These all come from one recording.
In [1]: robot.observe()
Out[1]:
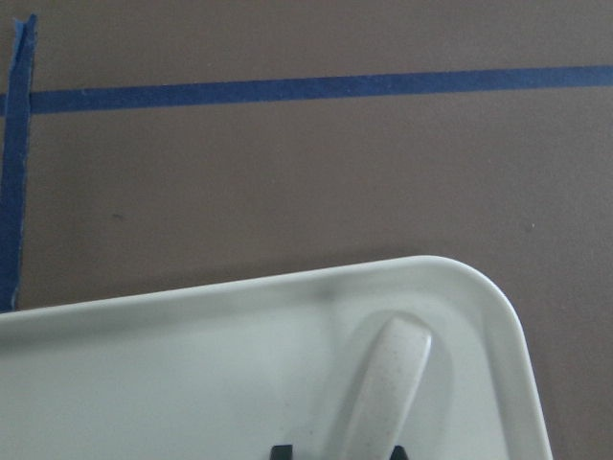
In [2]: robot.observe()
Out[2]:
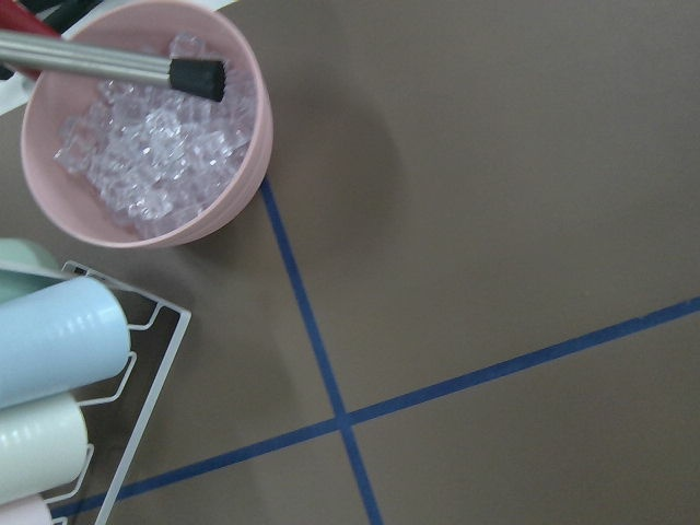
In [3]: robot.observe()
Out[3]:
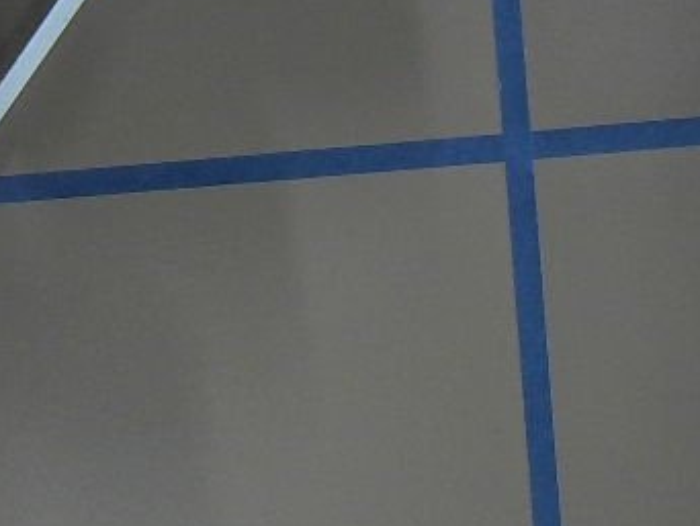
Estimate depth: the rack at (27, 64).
13.4 inches from the camera.

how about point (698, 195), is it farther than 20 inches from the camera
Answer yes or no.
no

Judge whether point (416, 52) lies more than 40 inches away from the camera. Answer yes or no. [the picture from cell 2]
no

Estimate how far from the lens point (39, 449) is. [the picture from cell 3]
It's about 13.8 inches away.

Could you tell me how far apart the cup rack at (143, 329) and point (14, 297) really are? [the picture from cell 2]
4.8 inches

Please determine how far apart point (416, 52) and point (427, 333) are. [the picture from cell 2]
It comes to 9.4 inches.

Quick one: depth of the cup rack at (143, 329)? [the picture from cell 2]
17.5 inches or so.

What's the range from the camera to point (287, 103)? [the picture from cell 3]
13.4 inches.

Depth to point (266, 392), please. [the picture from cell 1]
That's 6.4 inches.

